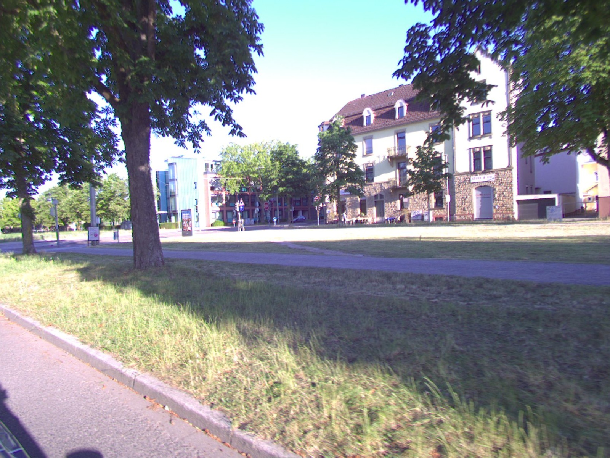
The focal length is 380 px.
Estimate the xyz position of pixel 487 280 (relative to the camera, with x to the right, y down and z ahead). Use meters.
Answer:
(2.85, 0.78, 6.11)

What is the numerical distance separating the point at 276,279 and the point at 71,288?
4.39 metres

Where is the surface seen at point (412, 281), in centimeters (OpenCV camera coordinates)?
(182, 87, 659)

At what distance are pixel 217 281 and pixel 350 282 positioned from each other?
275 cm

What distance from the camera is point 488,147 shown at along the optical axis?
39416 mm

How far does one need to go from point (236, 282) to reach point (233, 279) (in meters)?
0.37

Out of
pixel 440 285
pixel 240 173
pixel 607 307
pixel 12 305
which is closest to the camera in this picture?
pixel 607 307

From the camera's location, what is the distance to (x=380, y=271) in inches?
295

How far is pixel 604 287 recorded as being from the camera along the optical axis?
5.23 meters

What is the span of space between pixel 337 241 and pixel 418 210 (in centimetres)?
2943

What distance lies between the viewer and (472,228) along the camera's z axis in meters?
23.3

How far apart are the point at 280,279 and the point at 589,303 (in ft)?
16.1

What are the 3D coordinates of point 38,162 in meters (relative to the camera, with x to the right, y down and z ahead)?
(-11.57, -2.82, 15.96)

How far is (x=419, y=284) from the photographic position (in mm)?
6323

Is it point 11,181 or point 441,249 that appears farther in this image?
point 11,181

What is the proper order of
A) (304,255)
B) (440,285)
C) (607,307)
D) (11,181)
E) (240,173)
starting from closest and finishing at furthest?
(607,307)
(440,285)
(304,255)
(11,181)
(240,173)

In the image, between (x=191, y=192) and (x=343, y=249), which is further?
(x=191, y=192)

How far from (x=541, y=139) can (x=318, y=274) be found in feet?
66.0

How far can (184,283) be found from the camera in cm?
758

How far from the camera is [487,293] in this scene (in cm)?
553

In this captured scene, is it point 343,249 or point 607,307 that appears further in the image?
point 343,249

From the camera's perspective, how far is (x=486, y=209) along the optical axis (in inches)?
1576

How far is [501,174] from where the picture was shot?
38841mm
